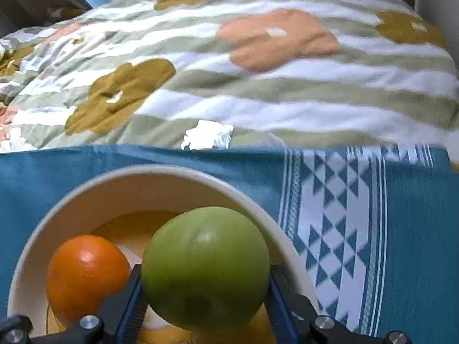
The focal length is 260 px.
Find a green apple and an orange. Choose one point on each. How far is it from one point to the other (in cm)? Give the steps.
Green apple: at (205, 268), depth ≈ 8.5 cm
Orange: at (88, 276), depth ≈ 11.8 cm
Difference across the image ≈ 6.0 cm
Depth difference = 11.8 - 8.5 = 3.3 cm
Distance = sqrt(difference across the image^2 + depth difference^2) = sqrt(6.0^2 + 3.3^2) = 6.8 cm
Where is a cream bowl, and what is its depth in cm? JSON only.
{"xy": [134, 183], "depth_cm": 15.9}
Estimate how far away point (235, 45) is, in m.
0.512
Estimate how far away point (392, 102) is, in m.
0.355
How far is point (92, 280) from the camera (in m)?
0.118
